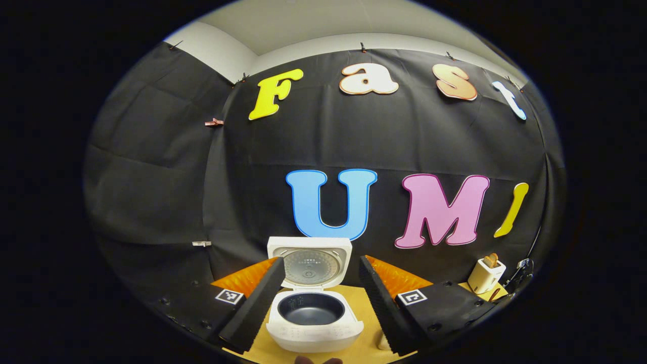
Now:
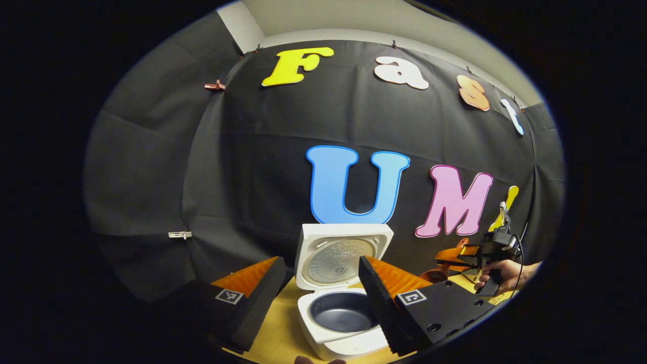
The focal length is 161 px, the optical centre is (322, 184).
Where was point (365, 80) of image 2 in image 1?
[331, 98]
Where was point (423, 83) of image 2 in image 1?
[391, 86]
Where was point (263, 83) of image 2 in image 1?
[249, 117]
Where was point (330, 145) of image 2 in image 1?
[303, 170]
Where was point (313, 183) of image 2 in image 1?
[294, 203]
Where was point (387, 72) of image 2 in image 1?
[353, 83]
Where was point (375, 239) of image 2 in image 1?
[334, 251]
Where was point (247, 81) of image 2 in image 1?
[238, 115]
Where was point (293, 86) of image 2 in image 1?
[272, 116]
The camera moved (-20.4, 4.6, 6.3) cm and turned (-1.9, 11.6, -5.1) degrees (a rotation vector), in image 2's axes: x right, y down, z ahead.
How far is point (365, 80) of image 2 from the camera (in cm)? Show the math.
In image 1: (331, 98)
Lens distortion: too large to triangulate
Depth ≈ 47.6 cm
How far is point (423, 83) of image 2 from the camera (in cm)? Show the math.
In image 1: (391, 86)
Lens distortion: too large to triangulate
Depth ≈ 43.4 cm
